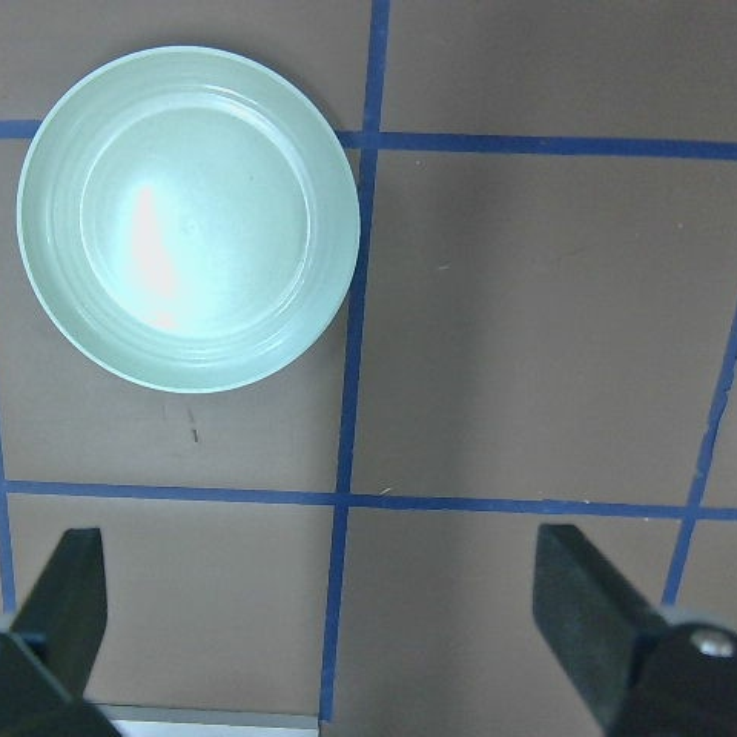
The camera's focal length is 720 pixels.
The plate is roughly 195 millimetres across.
